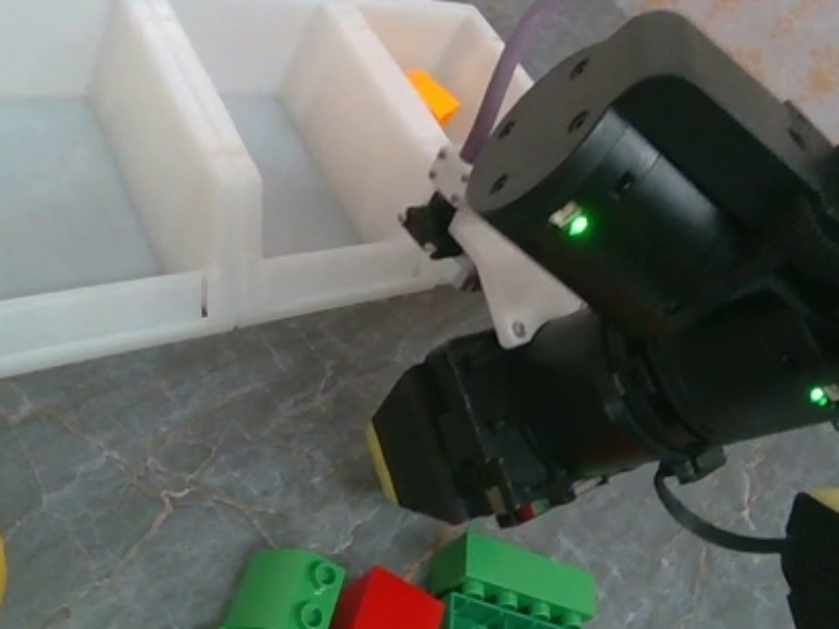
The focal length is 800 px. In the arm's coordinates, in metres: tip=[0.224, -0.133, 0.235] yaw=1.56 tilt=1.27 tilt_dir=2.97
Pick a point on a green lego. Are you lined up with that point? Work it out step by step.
Green lego: at (286, 601)
Going straight down, the gripper lands: below the image
Error right in the image ≈ 0.060 m
Error up in the image ≈ 0.068 m
Image right, in the arm's axes = (cos(yaw), sin(yaw)) = (cos(1.56), sin(1.56)) = (0.011, 1.000)
Image up, in the arm's axes = (-sin(yaw), cos(yaw)) = (-1.000, 0.011)
Move = error right * image right + error up * image up = 0.060 * (0.011, 1.000) + 0.068 * (-1.000, 0.011) = (-0.067, 0.061) m
Goal = tip + move = (0.224, -0.133) + (-0.067, 0.061) = (0.157, -0.072) m
Distance to move = sqrt((-0.067)^2 + 0.061^2) = 0.091 m
Lined up (within 0.02 m)? 0.091 >= 0.02, so no
